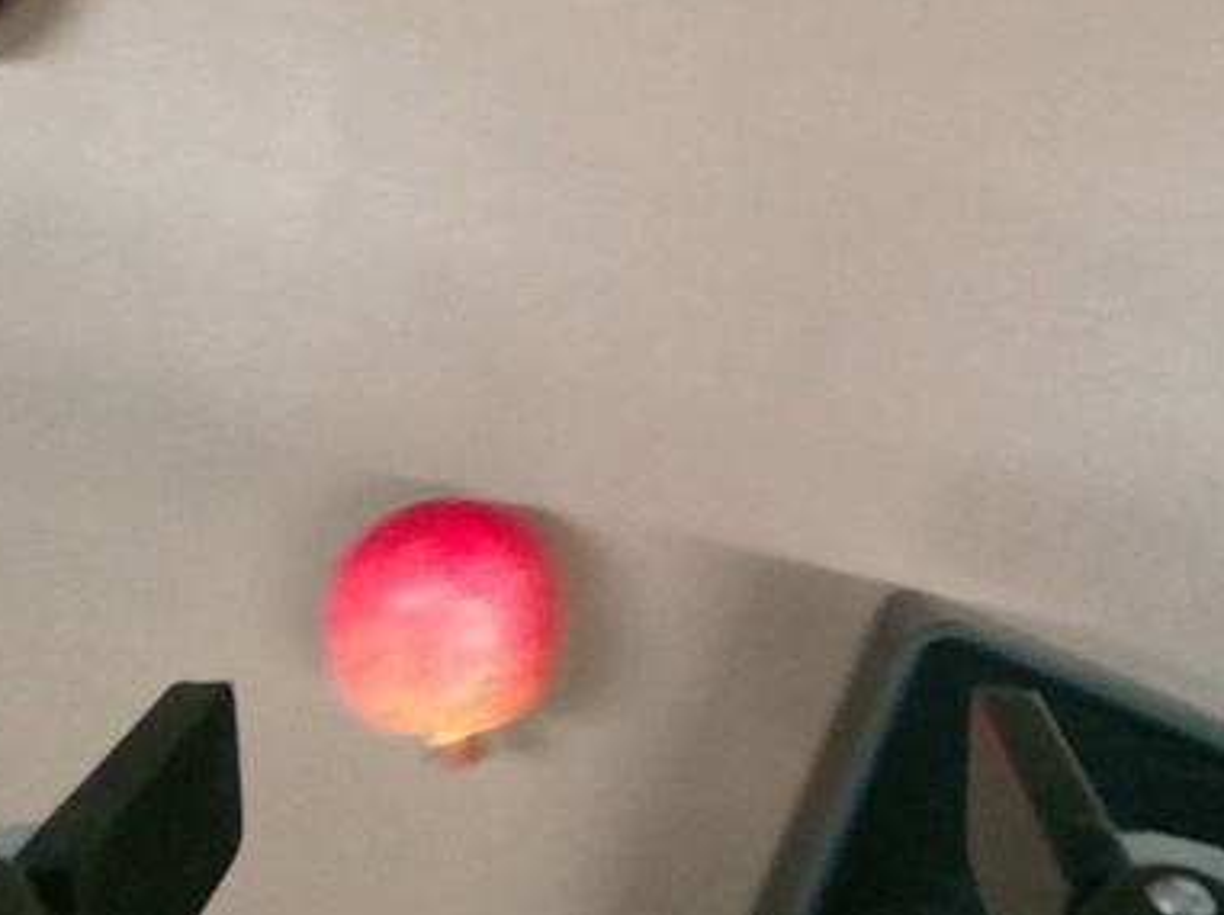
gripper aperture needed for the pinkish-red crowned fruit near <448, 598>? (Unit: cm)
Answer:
roughly 7.6 centimetres
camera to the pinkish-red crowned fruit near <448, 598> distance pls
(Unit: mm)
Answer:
roughly 383 millimetres
